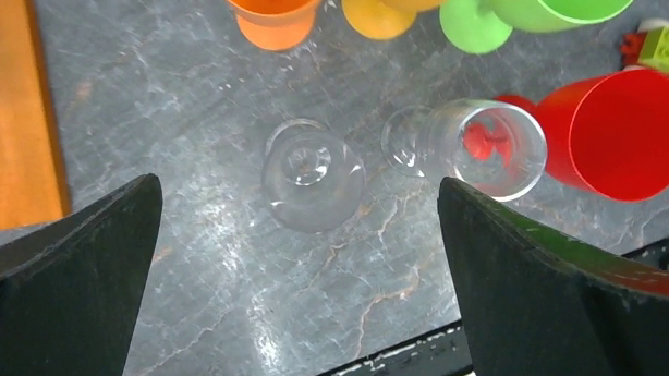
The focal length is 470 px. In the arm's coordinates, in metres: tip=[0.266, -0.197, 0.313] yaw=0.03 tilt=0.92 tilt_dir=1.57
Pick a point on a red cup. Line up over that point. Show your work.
Red cup: pixel (617, 122)
Where the gripper would land: (291, 163)
Gap right in the image ~ 0.226 m
Gap up in the image ~ 0.030 m
Image right, in the arm's axes = (cos(yaw), sin(yaw)) = (cos(0.03), sin(0.03)) = (1.000, 0.030)
Image up, in the arm's axes = (-sin(yaw), cos(yaw)) = (-0.030, 1.000)
Move = gap right * image right + gap up * image up = 0.226 * (1.000, 0.030) + 0.030 * (-0.030, 1.000) = (0.225, 0.037) m
New position = tip + move = (0.266, -0.197) + (0.225, 0.037) = (0.491, -0.160) m
Distance to move = sqrt(0.225**2 + 0.037**2) = 0.228 m
Already lined up (within 0.02 m)? 0.228 >= 0.02, so no
